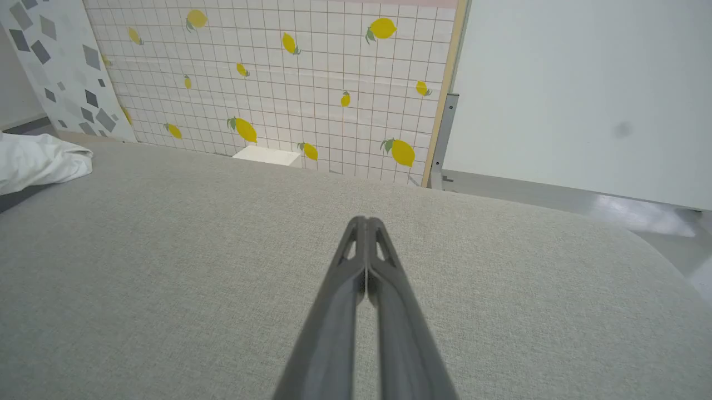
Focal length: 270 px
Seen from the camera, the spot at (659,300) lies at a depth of 10.8in.
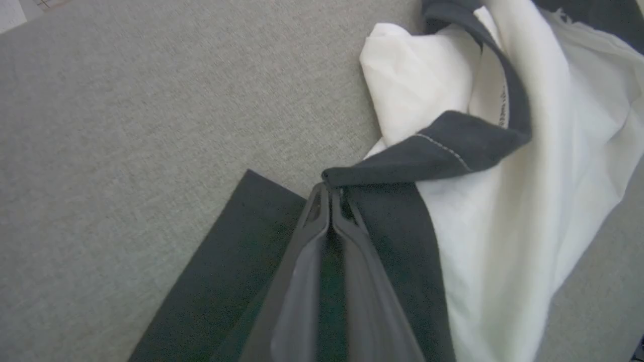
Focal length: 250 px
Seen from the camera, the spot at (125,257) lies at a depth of 5.0in.
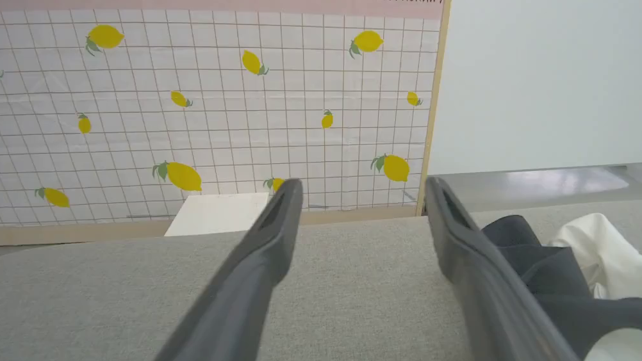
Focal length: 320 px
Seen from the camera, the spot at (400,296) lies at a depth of 11.9in.
